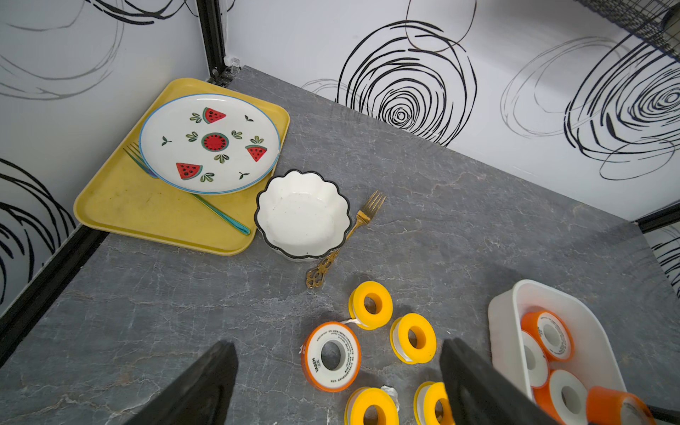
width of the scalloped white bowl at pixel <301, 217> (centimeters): 14.0
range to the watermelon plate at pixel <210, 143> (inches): 15.7
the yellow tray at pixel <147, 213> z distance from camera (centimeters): 32.7
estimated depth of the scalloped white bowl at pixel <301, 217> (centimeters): 38.0
